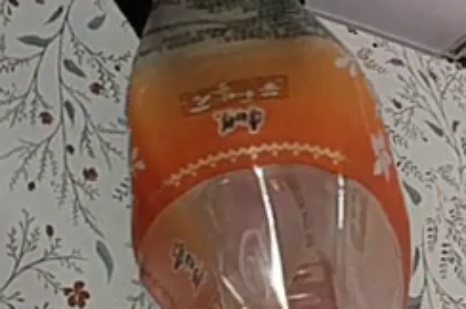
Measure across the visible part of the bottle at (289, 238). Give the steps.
Actual span ≈ 6.2 cm
Edges: (142, 274), (406, 210)
Span in pixels = √((406 − 142)² + (274 − 210)²) = 272 px
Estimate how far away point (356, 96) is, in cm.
14.7
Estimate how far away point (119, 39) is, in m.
0.57
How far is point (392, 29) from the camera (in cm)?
88.2
